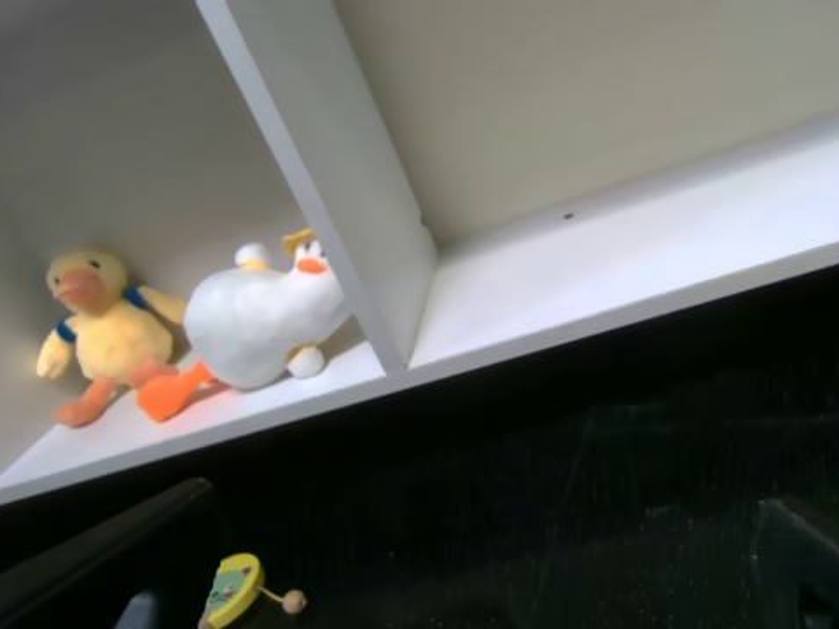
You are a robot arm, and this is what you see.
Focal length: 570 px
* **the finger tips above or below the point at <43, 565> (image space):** above
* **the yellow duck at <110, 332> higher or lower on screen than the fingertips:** higher
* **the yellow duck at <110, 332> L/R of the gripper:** left
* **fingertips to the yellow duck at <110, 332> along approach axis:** 0.290 m
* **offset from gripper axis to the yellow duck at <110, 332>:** 0.292 m left; 0.136 m down
